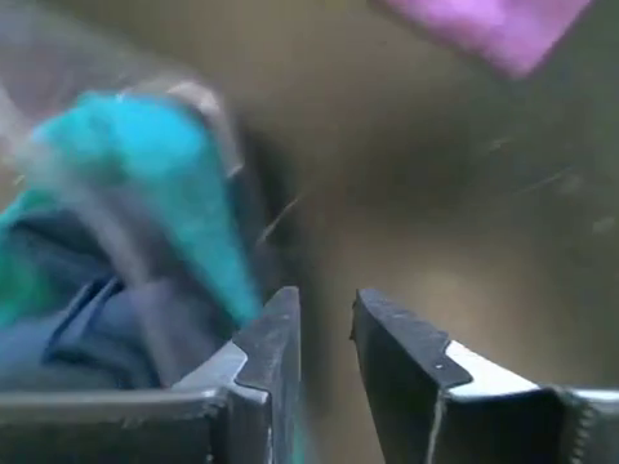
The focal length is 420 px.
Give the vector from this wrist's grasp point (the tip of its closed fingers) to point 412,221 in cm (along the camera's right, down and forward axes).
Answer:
(2.9, -2.3, 3.8)

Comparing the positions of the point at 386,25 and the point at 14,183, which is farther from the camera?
the point at 14,183

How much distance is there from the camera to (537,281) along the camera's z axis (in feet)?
0.47

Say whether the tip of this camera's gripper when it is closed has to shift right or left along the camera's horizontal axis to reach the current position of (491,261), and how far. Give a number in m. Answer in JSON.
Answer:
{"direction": "right", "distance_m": 0.056}

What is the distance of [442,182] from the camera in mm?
142

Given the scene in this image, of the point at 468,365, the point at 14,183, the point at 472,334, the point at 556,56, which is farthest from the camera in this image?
the point at 14,183

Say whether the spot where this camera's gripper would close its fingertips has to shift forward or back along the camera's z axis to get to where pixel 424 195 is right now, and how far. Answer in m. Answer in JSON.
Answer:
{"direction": "forward", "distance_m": 0.035}

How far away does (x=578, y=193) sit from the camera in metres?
0.13

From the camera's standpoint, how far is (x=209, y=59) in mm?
149

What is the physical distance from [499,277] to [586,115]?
56mm

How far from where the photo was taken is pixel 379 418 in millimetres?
87

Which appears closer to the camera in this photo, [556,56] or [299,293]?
[556,56]

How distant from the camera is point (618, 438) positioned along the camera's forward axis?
3.7 centimetres

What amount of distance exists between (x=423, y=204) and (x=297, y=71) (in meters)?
0.06

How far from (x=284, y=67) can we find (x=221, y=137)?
3.3 centimetres

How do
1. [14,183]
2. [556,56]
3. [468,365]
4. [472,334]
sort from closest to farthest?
1. [468,365]
2. [556,56]
3. [472,334]
4. [14,183]

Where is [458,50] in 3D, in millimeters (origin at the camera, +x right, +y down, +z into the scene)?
(45, -55, 130)

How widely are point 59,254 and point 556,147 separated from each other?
0.539 ft

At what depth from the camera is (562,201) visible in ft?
0.44

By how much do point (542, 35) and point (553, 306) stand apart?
0.281 feet

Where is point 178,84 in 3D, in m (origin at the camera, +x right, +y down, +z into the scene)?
(-0.049, -0.055, 0.154)

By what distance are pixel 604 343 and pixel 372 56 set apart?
12.3 cm

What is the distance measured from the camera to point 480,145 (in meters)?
0.14

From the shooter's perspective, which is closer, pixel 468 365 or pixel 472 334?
pixel 468 365

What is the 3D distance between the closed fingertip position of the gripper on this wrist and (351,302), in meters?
0.06

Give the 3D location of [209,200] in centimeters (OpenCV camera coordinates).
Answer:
(-3.2, -1.0, 13.4)

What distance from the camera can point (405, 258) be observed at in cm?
15.2
